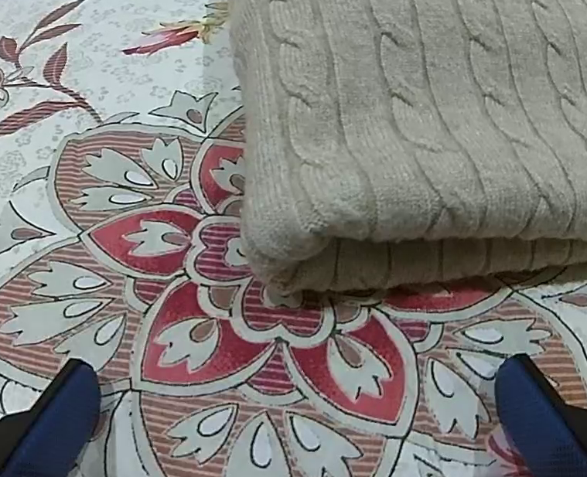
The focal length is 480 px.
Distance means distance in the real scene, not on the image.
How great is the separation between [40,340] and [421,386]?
101 millimetres

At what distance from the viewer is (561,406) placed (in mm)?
80

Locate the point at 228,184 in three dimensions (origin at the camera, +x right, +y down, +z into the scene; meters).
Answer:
(-0.020, -0.017, 0.145)

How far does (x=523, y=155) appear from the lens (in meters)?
0.104

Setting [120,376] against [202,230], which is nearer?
[120,376]

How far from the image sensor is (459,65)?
11.7 cm

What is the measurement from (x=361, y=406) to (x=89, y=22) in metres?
0.226

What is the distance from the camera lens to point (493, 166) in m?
0.100

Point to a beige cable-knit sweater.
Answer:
(520,93)

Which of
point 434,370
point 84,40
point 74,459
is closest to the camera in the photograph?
point 74,459

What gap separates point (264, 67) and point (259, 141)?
0.021 m

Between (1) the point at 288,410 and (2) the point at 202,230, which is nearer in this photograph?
(1) the point at 288,410

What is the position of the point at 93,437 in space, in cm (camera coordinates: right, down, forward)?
(-4.9, 4.9, 10.2)

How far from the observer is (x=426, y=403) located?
0.107 metres

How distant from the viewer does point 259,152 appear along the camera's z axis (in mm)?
105

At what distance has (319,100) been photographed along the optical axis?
0.107 metres

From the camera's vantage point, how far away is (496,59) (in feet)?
0.390
